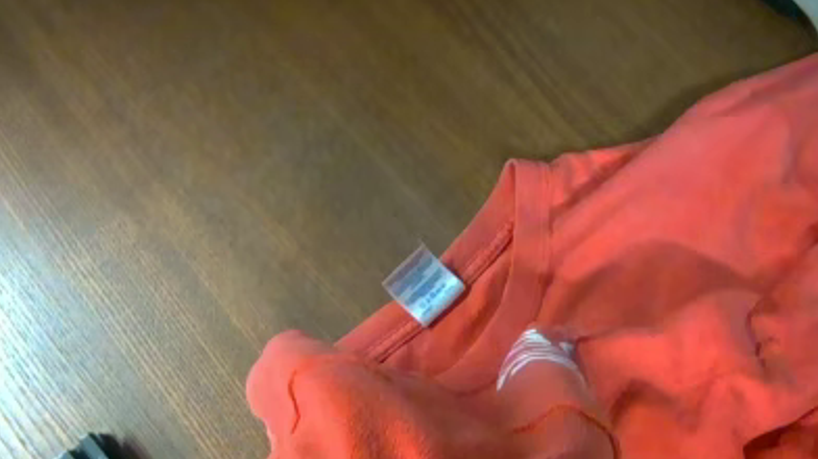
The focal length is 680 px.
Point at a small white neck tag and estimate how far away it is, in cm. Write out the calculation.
Pixel: (422, 284)
Opposite edges: (403, 307), (443, 267)
Apparent span = √((443 − 403)² + (307 − 267)²) = 57 px
Actual span ≈ 3.2 cm
Distance from the camera = focal length × actual span ÷ apparent span = 680 × 3.2 ÷ 57 = 38.2 cm
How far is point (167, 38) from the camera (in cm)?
43.3
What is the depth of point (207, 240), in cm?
40.0
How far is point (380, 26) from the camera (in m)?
0.439
